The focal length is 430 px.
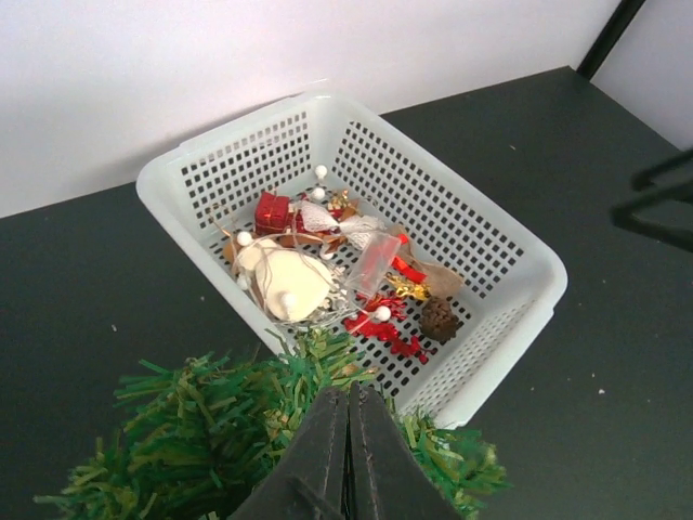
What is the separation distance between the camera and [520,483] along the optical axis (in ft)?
1.26

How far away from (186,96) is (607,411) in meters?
0.56

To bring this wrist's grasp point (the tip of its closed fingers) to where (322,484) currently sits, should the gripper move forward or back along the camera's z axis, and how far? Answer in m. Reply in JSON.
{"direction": "back", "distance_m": 0.039}

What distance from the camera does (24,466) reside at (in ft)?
1.10

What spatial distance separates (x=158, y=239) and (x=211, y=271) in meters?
0.17

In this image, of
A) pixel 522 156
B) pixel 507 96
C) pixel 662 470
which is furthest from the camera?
pixel 507 96

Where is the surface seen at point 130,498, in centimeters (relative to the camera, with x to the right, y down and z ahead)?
(-7.3, 7.9, 14.0)

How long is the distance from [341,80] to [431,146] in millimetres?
165

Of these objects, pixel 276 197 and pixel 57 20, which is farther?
pixel 276 197

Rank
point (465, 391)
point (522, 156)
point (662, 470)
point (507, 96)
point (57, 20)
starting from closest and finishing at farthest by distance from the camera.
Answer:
point (465, 391) → point (57, 20) → point (662, 470) → point (522, 156) → point (507, 96)

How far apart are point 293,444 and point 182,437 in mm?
101

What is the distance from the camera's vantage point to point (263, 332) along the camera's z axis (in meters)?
0.32

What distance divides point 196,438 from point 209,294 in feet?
1.02

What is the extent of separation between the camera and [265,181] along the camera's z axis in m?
0.50

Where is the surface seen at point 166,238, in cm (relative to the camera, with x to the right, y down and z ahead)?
(-20.3, -2.7, 47.4)

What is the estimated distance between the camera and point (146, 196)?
1.222 ft

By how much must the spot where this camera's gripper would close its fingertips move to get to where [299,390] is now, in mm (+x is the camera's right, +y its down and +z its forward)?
(-18, 12, 54)

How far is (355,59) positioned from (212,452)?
52.7cm

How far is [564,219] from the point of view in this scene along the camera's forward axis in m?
0.59

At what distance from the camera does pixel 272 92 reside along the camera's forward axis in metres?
0.52

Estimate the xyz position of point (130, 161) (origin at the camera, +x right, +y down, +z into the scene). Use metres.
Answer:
(-0.252, -0.117, 0.488)

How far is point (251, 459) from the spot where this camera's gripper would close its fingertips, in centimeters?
6.7

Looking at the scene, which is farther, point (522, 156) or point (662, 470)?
point (522, 156)

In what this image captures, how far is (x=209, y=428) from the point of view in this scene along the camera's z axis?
15.0 cm

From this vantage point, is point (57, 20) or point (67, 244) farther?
point (67, 244)

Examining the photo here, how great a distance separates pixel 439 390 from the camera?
36.6 centimetres

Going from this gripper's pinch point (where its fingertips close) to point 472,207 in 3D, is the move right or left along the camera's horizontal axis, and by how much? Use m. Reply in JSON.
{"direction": "right", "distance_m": 0.128}
